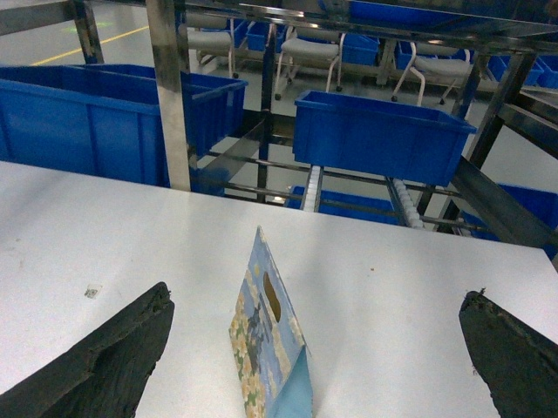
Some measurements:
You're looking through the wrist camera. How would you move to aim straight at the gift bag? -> I'd say 2 cm left and 17 cm down.
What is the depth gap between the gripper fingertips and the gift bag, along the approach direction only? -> Roughly 12 cm ahead of the tips.
